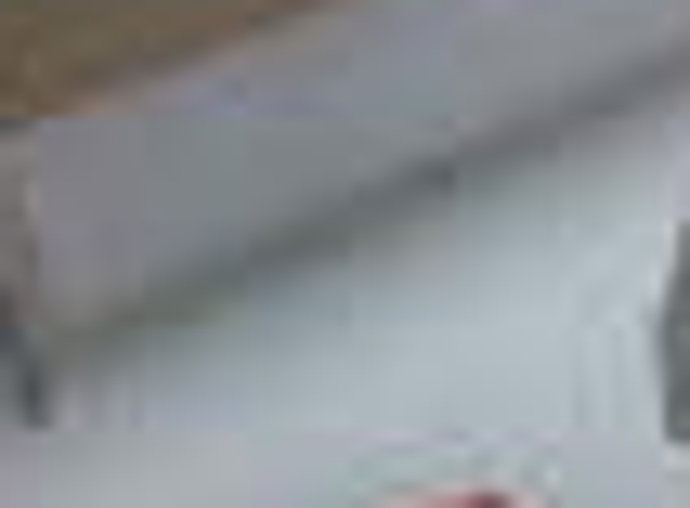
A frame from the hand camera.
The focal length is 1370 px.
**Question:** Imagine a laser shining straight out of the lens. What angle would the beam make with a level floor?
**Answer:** 53°.

